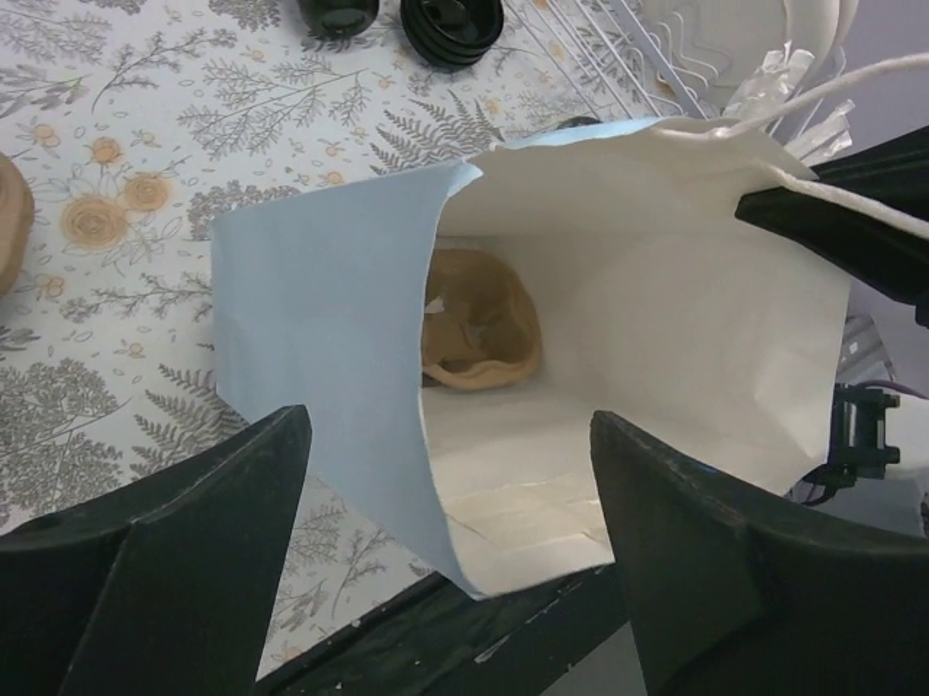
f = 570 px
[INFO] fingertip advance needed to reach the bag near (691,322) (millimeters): 123
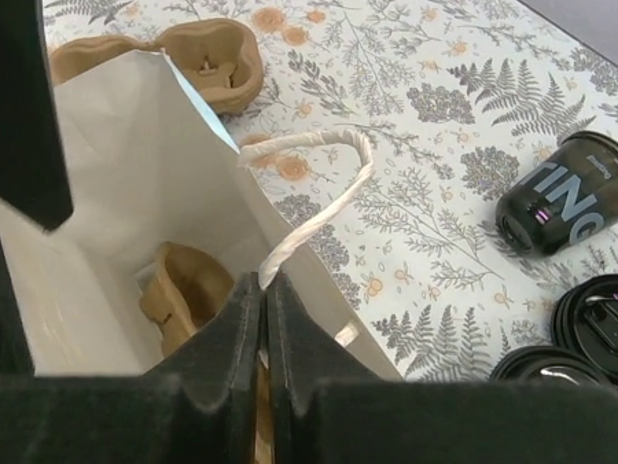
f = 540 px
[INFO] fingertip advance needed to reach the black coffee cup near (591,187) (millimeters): 218
